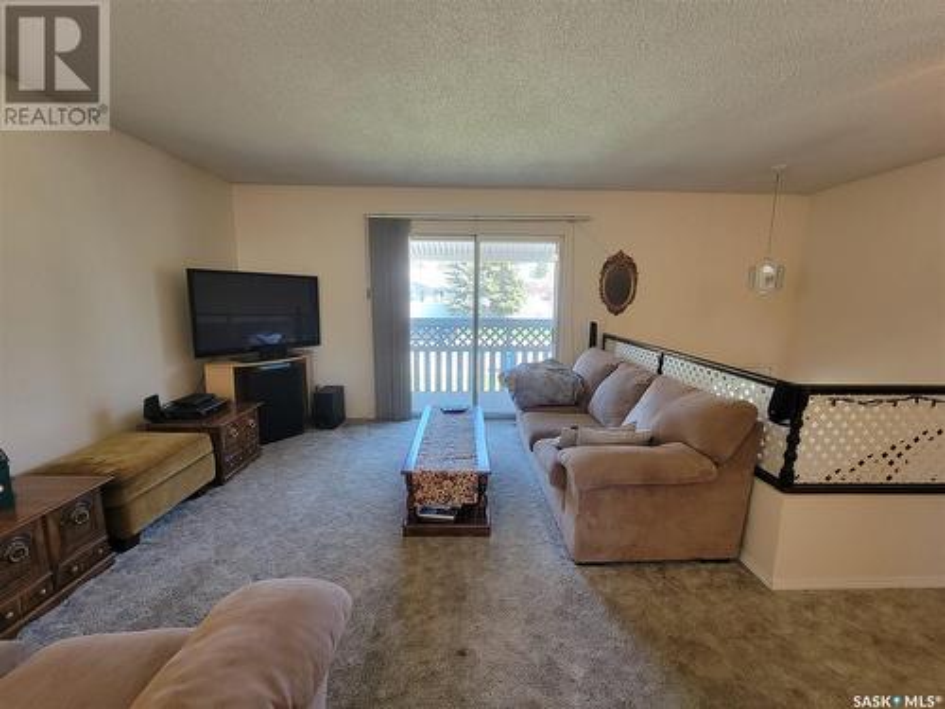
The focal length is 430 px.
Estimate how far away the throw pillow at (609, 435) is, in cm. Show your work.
Endpoints: (576, 436), (652, 436)
Actual span ≈ 39.1 cm
Span in pixels = 652 - 576 = 76 px
Depth = focal length · actual span / span in pixels = 430 · 39.1 / 76 = 221.2 cm
